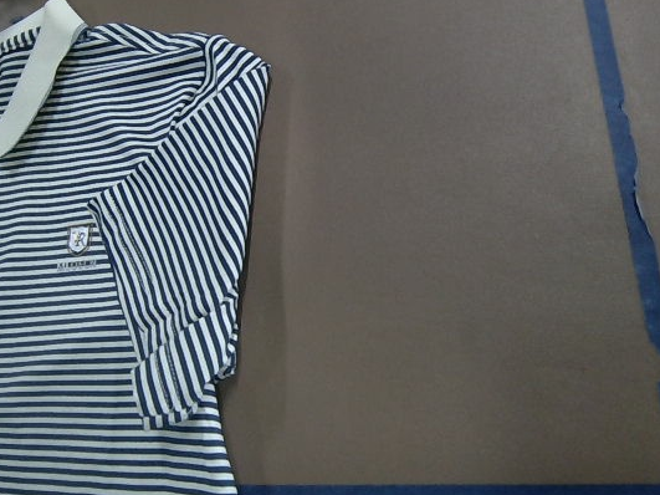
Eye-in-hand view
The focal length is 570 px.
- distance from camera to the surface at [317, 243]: 0.321 meters
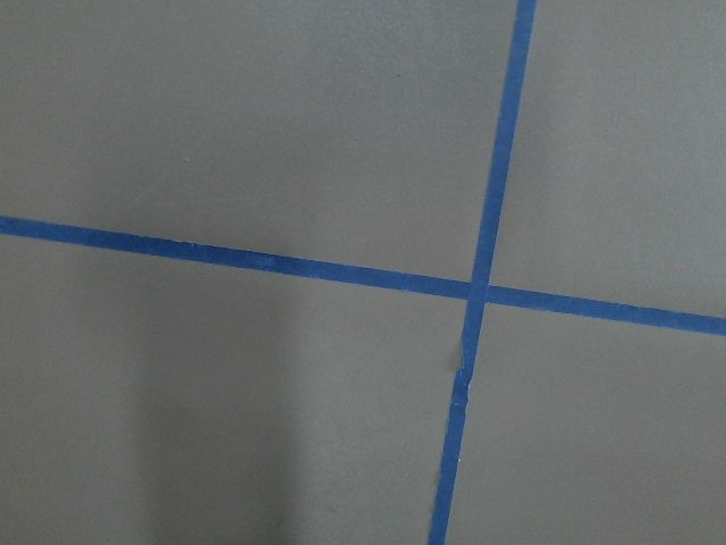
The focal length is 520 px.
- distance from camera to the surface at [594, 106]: 0.291 meters
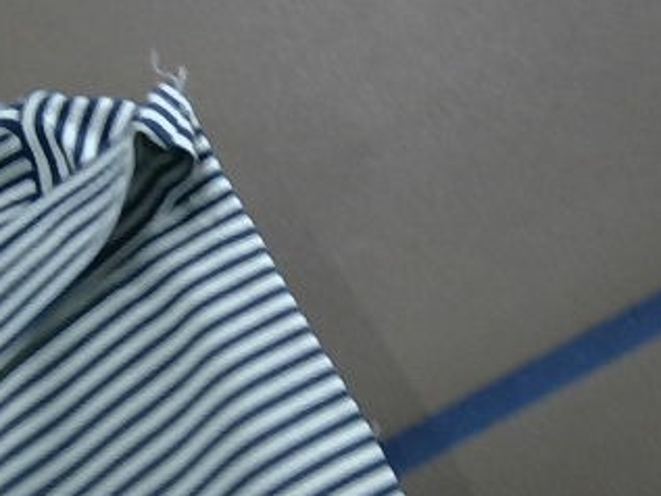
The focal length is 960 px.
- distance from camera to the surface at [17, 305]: 0.249 meters
